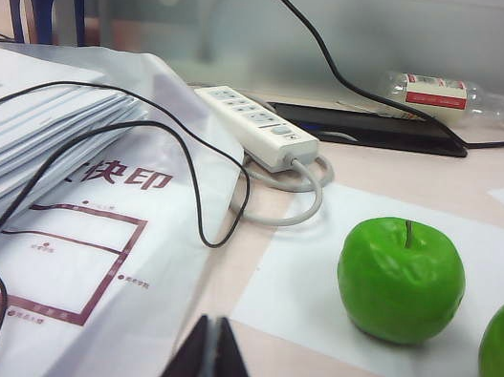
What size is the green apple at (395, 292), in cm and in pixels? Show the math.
Real span: about 7.8 cm
Edge pixels: (383, 339), (416, 222)
Apparent span = sqrt((416 - 383)^2 + (339 - 222)^2) = 122 px
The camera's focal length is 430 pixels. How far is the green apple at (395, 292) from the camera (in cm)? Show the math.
Depth = focal length * real span / apparent span = 430 * 7.8 / 122 = 27.5 cm
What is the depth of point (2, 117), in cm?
34.2
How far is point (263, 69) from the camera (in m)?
0.671
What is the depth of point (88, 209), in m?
0.334
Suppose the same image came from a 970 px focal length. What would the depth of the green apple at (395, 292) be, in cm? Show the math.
Depth = focal length * real span / apparent span = 970 * 7.8 / 122 = 62.0 cm
